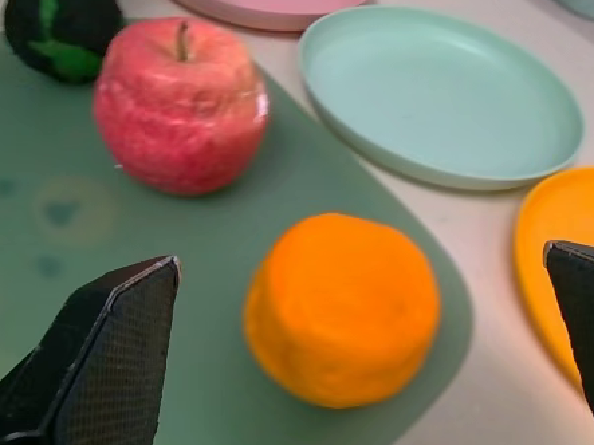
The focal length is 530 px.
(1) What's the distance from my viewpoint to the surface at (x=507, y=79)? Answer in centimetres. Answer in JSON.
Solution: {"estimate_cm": 39.0}
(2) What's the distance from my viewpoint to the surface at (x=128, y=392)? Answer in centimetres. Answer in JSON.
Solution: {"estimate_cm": 7.5}
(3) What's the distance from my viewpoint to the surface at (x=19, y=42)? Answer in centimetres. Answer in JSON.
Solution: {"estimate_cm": 27.7}
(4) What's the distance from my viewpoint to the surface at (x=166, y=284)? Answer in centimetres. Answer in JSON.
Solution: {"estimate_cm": 9.5}
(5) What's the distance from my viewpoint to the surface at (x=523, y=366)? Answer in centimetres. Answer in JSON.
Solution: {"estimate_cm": 23.0}
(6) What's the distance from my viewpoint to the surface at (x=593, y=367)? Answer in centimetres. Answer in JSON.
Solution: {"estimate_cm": 8.5}
